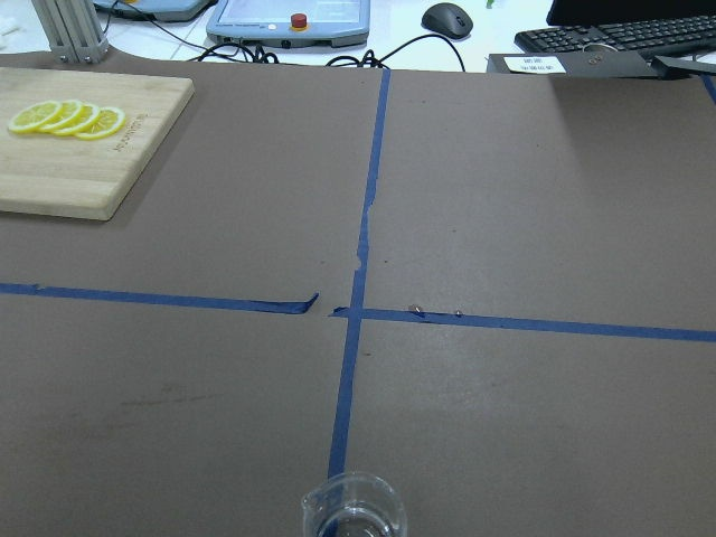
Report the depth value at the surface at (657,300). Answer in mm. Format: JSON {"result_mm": 416}
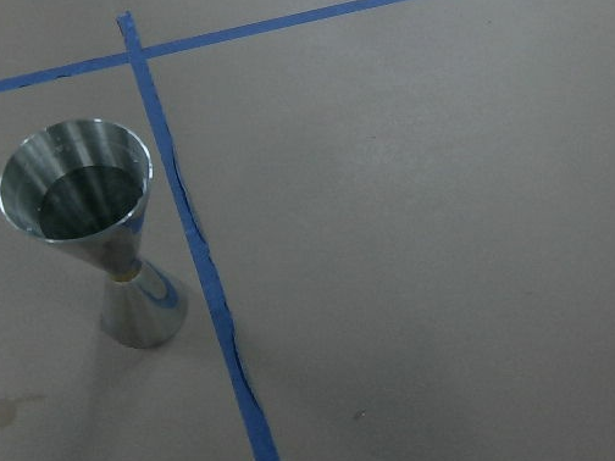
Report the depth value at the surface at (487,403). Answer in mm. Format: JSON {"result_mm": 270}
